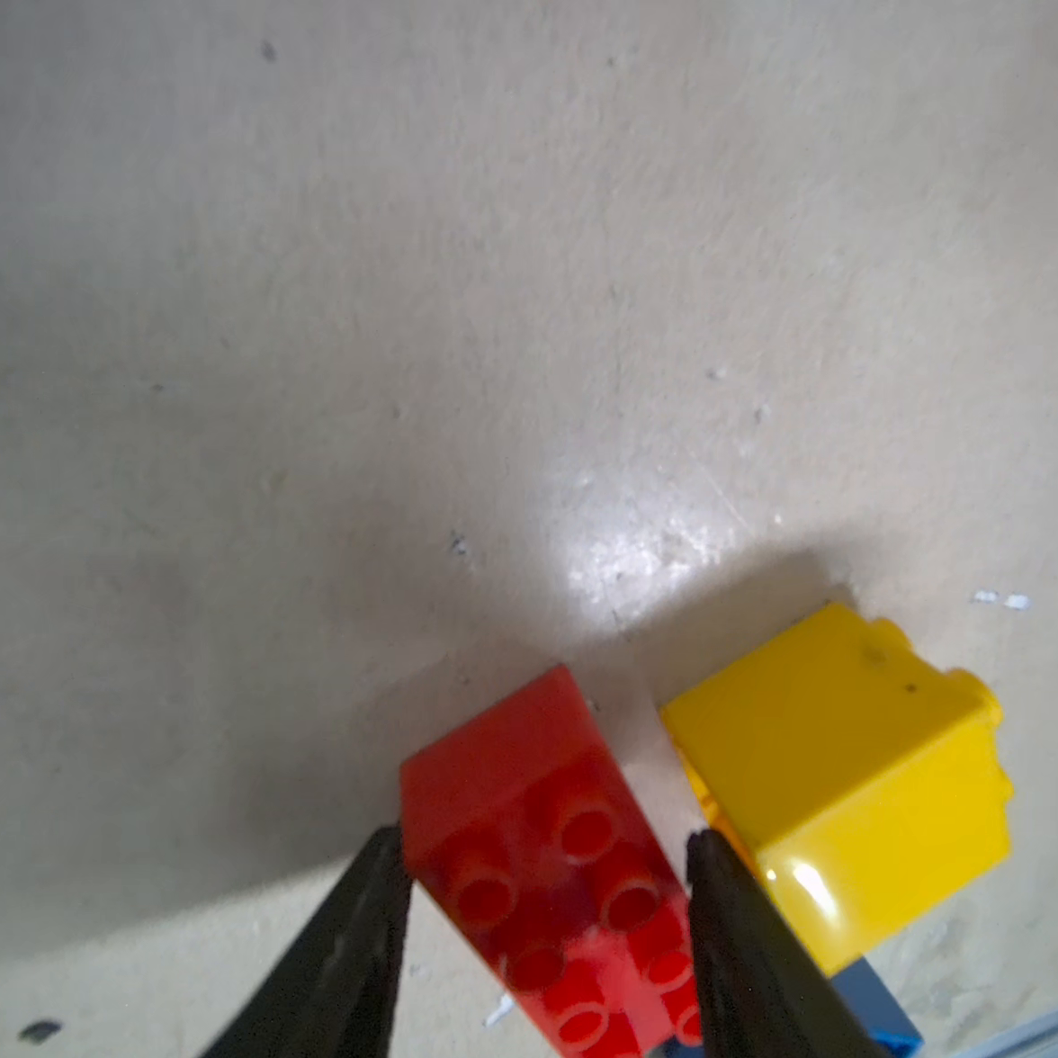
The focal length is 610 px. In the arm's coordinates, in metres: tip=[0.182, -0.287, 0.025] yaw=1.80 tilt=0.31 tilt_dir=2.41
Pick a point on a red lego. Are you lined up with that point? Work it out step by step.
Red lego: at (531, 794)
Spot straight below the gripper: (550, 873)
Offset right in the image ~ -0.004 m
Offset up in the image ~ 0.018 m
Image right, in the arm's axes = (cos(yaw), sin(yaw)) = (cos(1.80), sin(1.80)) = (-0.227, 0.974)
Image up, in the arm's axes = (-sin(yaw), cos(yaw)) = (-0.974, -0.227)
Move = offset right * image right + offset up * image up = -0.004 * (-0.227, 0.974) + 0.018 * (-0.974, -0.227) = (-0.017, -0.008) m
New position = tip + move = (0.182, -0.287) + (-0.017, -0.008) = (0.165, -0.295) m
Distance to move = sqrt((-0.017)**2 + (-0.008)**2) = 0.019 m
Lined up (within 0.02 m)? 0.019 < 0.02, so yes
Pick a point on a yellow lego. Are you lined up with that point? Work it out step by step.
Yellow lego: at (839, 776)
Spot straight below the gripper: (550, 873)
Offset right in the image ~ 0.039 m
Offset up in the image ~ 0.019 m
Image right, in the arm's axes = (cos(yaw), sin(yaw)) = (cos(1.80), sin(1.80)) = (-0.227, 0.974)
Image up, in the arm's axes = (-sin(yaw), cos(yaw)) = (-0.974, -0.227)
Move = offset right * image right + offset up * image up = 0.039 * (-0.227, 0.974) + 0.019 * (-0.974, -0.227) = (-0.027, 0.034) m
New position = tip + move = (0.182, -0.287) + (-0.027, 0.034) = (0.155, -0.253) m
Distance to move = sqrt((-0.027)**2 + 0.034**2) = 0.043 m
Lined up (within 0.02 m)? 0.043 >= 0.02, so no
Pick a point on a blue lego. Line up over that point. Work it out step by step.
Blue lego: at (873, 999)
Spot straight below the gripper: (550, 873)
Offset right in the image ~ 0.069 m
Offset up in the image ~ -0.049 m
Image right, in the arm's axes = (cos(yaw), sin(yaw)) = (cos(1.80), sin(1.80)) = (-0.227, 0.974)
Image up, in the arm's axes = (-sin(yaw), cos(yaw)) = (-0.974, -0.227)
Move = offset right * image right + offset up * image up = 0.069 * (-0.227, 0.974) + (-0.049) * (-0.974, -0.227) = (0.032, 0.078) m
New position = tip + move = (0.182, -0.287) + (0.032, 0.078) = (0.214, -0.209) m
Distance to move = sqrt(0.032**2 + 0.078**2) = 0.084 m
Lined up before moving (within 0.02 m)? 0.084 >= 0.02, so no
